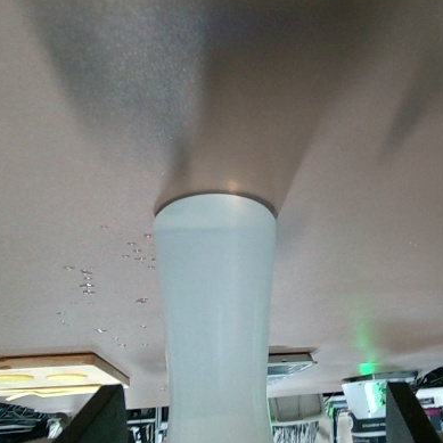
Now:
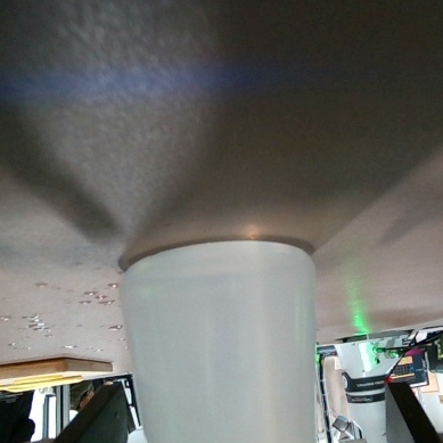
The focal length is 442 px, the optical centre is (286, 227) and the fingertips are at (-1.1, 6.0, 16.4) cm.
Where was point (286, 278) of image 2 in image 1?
[254, 237]
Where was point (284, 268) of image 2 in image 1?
[253, 226]
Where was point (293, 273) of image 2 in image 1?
[259, 232]
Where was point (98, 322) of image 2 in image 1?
[129, 291]
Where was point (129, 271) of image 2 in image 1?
[158, 218]
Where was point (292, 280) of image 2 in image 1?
[258, 240]
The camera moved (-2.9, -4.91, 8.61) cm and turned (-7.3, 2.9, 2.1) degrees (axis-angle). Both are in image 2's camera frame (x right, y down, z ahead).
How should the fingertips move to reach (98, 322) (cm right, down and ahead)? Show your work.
Match in image 1: (129, 291)
Lens distortion: small
With the camera's turn undone = (129, 291) rotated by (7.3, -2.9, -2.1) degrees = (107, 241)
Disparity in y = 241 - 322 = -81 px
Pixels from centre = 241 - 227 = 14 px
Depth = (focal length · move down - pixels from centre · move ahead) / disparity = (442 · (-4.91) - 14 · 8.61) / (-81) = (-2170.22 - 120.54) / (-81) = -2290.76 / (-81) = 28.3 cm
Right of the camera = (x - centre x) · depth / focal length = (98 - 286) · 28.3 / 442 = -12.0 cm
Down from the camera = (y - centre y) · depth / focal length = (322 - 227) · 28.3 / 442 = 6.1 cm
From the fingertips = (right, down, depth) - fingertips = (-12.0, 6.1, 28.3) - (-1.1, 6.0, 16.4) = (-10.9, 0.1, 11.9) cm
Is that point where the fingertips would close? no
